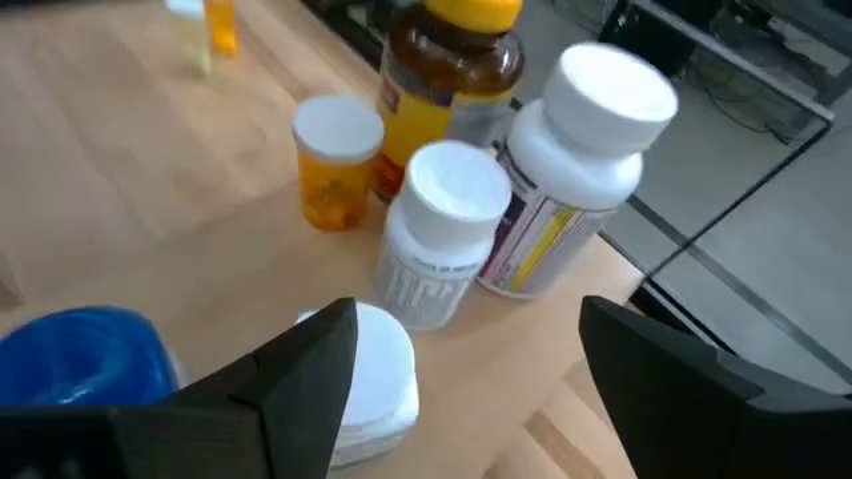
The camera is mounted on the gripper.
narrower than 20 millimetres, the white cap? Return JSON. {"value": false}
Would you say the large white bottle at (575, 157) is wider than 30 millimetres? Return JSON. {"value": true}
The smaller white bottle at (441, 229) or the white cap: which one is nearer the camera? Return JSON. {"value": "smaller white bottle"}
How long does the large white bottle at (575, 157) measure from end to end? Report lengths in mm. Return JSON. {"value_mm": 136}
